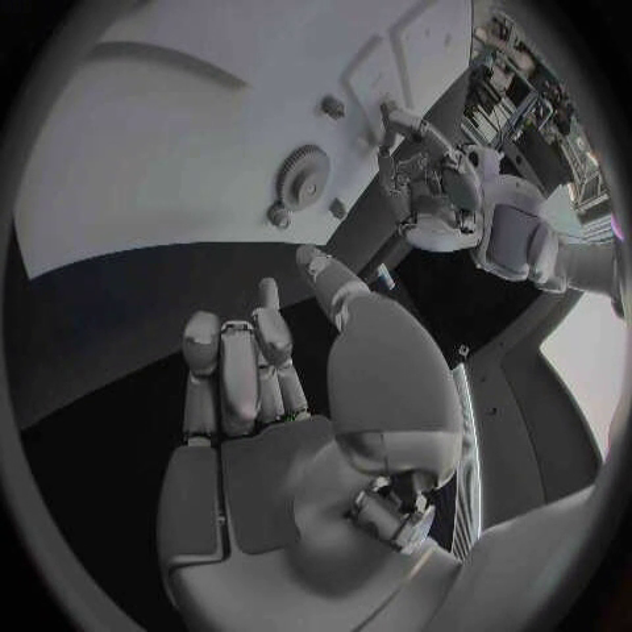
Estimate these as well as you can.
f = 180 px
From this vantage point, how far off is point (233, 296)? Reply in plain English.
Point (233, 296) sits about 21.9 centimeters away.
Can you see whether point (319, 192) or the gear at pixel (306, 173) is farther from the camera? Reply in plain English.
Probably point (319, 192).
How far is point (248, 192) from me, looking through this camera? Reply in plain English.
13.1 centimeters, roughly.
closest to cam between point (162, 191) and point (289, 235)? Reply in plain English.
Point (162, 191) is closer to the camera.
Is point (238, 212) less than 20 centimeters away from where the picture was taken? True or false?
true
